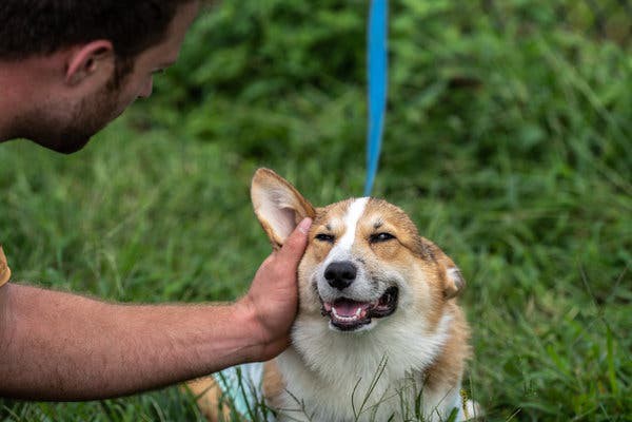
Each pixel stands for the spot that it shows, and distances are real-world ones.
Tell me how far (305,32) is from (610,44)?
1.93 metres

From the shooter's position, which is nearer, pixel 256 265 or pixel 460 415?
pixel 460 415

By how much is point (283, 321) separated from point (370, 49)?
61.1 inches

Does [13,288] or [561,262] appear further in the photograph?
[561,262]

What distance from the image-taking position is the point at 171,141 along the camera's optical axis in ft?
19.7

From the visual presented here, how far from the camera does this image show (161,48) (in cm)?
253

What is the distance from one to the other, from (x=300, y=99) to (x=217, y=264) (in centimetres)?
196

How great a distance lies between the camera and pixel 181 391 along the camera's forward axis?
339 centimetres

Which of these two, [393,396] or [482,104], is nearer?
[393,396]

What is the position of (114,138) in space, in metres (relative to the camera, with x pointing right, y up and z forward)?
(-1.24, 0.44, 5.77)

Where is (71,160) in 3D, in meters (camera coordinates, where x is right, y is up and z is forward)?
(-1.44, 0.29, 5.49)

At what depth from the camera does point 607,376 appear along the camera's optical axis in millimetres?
3447

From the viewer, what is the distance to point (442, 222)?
15.6ft

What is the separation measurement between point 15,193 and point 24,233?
527 mm

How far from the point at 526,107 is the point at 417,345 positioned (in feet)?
9.08

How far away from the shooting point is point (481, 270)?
14.7ft

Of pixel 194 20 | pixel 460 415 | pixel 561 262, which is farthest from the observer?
pixel 561 262

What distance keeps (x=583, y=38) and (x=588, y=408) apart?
3.06m

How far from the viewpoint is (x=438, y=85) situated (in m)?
5.60

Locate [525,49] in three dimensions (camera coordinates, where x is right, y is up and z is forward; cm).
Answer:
(124, 96, 555)

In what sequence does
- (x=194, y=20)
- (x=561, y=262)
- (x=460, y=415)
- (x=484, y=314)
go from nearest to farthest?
(x=194, y=20)
(x=460, y=415)
(x=484, y=314)
(x=561, y=262)

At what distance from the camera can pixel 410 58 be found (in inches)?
225

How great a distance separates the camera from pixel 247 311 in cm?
279
